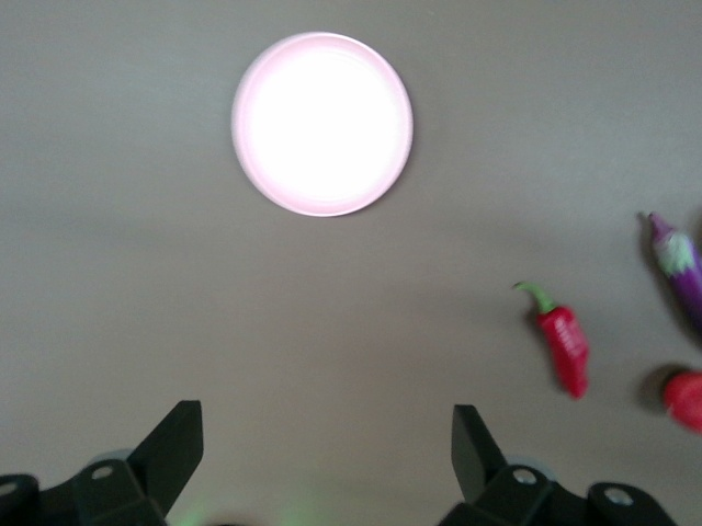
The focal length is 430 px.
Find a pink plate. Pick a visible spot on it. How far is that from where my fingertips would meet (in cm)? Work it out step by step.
Where the fingertips would meet: pixel (327, 428), depth ≈ 16.4 cm
Pink plate: pixel (323, 110), depth ≈ 48.7 cm
Ahead = object depth − fingertip depth = 48.7 − 16.4 = 32.3 cm
Right of the fingertips ≈ -2.6 cm
Down from the fingertips ≈ -24.3 cm
Straight-line distance = √(ahead² + right² + down²) = √(32.3² + (-2.6)² + (-24.3)²) = 40.5 cm
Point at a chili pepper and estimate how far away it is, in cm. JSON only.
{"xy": [556, 320], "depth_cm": 51.7}
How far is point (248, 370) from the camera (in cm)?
58.5
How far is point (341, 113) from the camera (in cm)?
48.6
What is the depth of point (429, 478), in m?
0.616
